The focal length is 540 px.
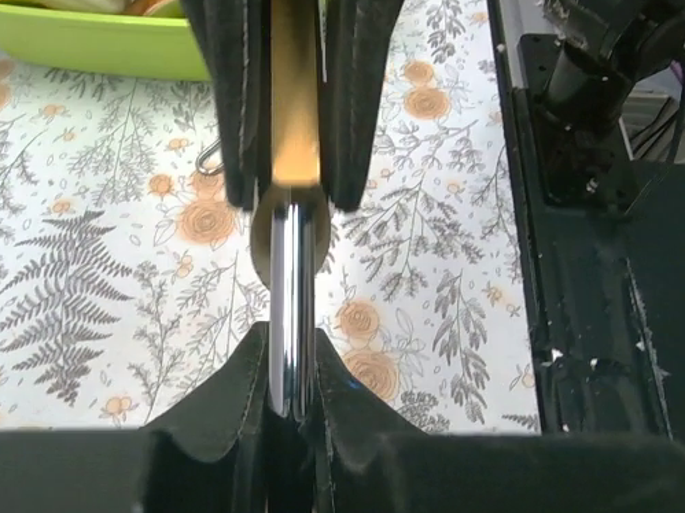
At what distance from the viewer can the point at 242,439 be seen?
0.241 ft

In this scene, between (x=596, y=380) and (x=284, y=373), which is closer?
(x=284, y=373)

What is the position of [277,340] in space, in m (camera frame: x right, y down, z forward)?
(-0.012, 0.016, 0.100)

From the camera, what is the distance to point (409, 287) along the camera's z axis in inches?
15.23

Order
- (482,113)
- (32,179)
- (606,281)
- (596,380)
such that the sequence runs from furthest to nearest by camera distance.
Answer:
(482,113), (32,179), (606,281), (596,380)

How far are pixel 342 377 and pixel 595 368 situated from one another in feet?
1.021

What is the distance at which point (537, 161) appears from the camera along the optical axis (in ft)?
1.485

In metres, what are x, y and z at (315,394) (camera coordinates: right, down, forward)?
(-0.005, 0.025, 0.097)

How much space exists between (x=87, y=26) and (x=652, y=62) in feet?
1.385

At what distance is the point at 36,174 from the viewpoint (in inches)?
16.99

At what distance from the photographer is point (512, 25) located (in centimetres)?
54.9

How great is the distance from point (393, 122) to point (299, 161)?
39.3cm

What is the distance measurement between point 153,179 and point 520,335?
0.305m

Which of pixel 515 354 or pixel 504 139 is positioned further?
pixel 504 139

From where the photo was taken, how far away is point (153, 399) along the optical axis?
1.103 feet

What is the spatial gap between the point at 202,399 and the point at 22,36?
1.615ft

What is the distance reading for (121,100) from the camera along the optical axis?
1.576 ft

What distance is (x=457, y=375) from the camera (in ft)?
1.161

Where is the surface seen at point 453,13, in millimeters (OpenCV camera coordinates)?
(111, -244, 556)

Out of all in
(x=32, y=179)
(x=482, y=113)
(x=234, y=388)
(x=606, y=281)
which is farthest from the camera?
(x=482, y=113)

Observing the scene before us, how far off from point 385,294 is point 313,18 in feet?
0.935

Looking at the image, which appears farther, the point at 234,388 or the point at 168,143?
the point at 168,143

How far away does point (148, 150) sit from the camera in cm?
44.9
